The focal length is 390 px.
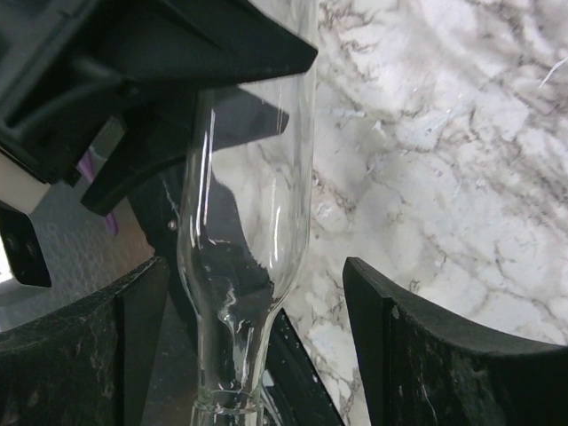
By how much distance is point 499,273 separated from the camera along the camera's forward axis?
30.8 cm

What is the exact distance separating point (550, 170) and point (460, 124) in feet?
0.247

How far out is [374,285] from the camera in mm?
110

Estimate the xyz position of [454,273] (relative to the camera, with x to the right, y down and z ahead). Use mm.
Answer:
(141, 50, 322)

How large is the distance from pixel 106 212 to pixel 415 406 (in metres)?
0.184

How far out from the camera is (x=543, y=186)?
297 millimetres

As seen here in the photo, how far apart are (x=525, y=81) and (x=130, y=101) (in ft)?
0.992

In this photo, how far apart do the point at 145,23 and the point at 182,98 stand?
6.7cm

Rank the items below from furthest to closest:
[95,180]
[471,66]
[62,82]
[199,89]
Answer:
1. [471,66]
2. [95,180]
3. [199,89]
4. [62,82]

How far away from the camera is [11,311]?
2.012ft

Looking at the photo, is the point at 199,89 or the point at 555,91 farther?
the point at 555,91

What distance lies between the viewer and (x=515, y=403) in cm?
5.2

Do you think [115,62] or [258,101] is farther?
[258,101]

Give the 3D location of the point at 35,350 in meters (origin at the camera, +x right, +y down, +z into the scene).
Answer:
(-0.043, 0.024, 0.064)

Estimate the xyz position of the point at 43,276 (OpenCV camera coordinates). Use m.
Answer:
(-0.110, 0.029, 0.171)

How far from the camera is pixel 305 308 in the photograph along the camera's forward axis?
0.381 m

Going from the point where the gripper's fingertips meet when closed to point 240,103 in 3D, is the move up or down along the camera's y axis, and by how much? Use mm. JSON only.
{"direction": "up", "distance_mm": 67}

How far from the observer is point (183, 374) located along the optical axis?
444 mm

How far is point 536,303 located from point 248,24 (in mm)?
288

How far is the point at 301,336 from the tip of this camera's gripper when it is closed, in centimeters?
25.5

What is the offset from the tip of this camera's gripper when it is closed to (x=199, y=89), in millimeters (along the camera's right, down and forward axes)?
(-24, -69, 4)

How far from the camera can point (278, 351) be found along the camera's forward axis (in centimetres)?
39.3

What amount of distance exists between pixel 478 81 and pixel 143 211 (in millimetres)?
392

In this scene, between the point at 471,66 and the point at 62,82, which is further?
the point at 471,66

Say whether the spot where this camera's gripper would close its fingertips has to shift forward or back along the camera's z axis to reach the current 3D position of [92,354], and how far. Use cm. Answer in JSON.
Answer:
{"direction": "back", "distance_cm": 6.5}

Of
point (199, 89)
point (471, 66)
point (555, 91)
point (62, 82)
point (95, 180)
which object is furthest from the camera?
point (471, 66)

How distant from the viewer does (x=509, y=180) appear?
1.009ft
